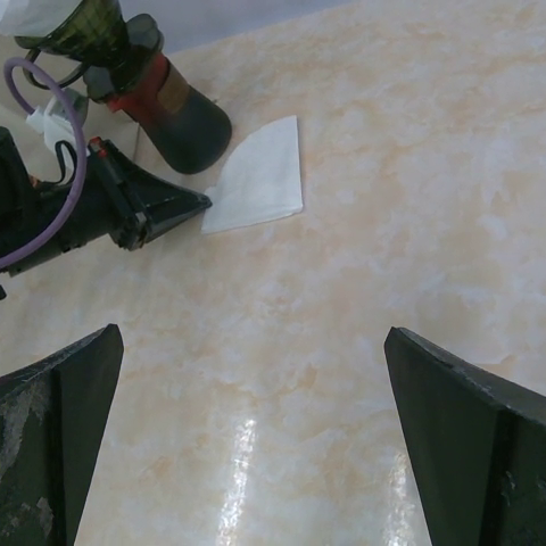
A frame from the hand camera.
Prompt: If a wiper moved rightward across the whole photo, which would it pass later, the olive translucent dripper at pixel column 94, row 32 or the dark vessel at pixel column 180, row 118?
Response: the dark vessel

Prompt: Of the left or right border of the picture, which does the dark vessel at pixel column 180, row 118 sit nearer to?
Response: left

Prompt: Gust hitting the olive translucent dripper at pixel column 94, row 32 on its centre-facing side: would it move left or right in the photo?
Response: left

